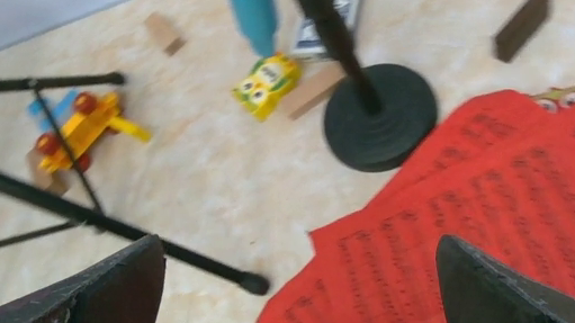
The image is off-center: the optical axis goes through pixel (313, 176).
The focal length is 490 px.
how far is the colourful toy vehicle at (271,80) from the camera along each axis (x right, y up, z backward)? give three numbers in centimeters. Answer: (-4.4, 10.1, -51.1)
